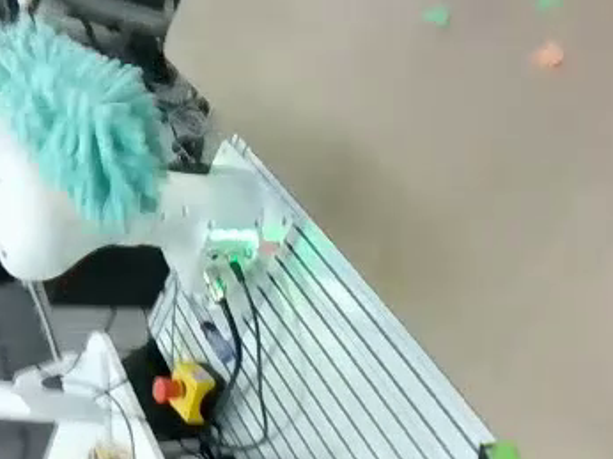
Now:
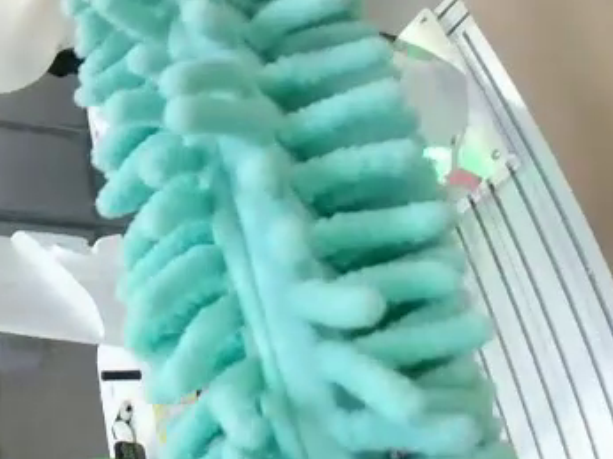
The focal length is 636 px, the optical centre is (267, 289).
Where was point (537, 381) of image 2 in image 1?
[352, 365]
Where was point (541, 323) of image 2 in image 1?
[342, 323]
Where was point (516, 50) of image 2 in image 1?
[256, 135]
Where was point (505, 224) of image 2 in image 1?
[303, 266]
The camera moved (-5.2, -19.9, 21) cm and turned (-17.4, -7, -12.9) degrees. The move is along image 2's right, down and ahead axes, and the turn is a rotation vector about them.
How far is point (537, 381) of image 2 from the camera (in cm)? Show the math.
In image 1: (352, 365)
Lens distortion: too large to triangulate
Depth ≈ 57.1 cm
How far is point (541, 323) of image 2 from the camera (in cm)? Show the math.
In image 1: (342, 323)
Lens distortion: too large to triangulate
Depth ≈ 57.0 cm
